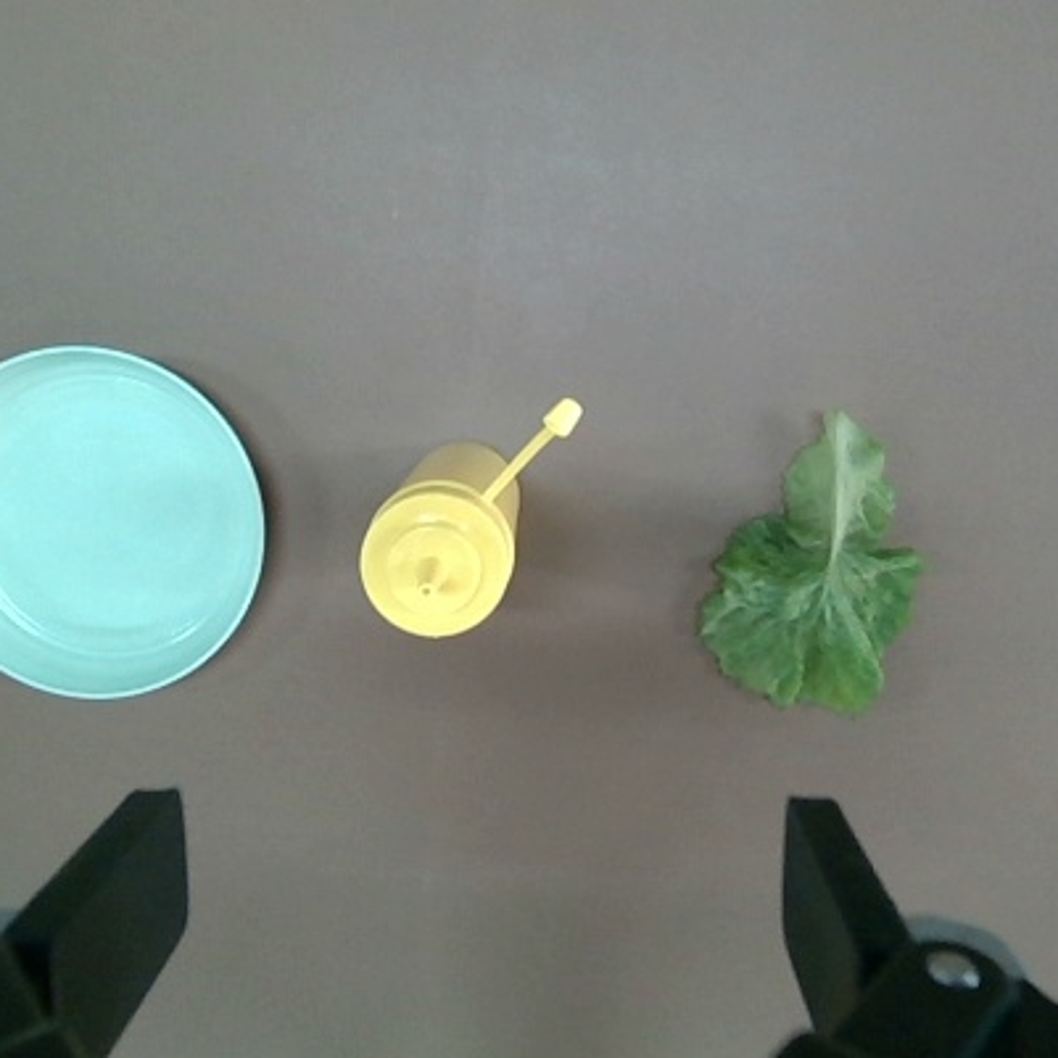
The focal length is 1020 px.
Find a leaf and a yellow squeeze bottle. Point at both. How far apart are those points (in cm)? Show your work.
Leaf: pixel (806, 610), depth ≈ 57.2 cm
Yellow squeeze bottle: pixel (436, 563), depth ≈ 41.1 cm
Difference in the image plane ≈ 19.2 cm
Depth difference = 57.2 − 41.1 = 16.1 cm
Total distance = √(difference in the image plane² + depth difference²) = √(19.2² + 16.1²) = 25.1 cm
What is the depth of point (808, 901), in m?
0.133
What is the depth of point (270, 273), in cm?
56.8
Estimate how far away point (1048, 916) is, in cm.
61.0
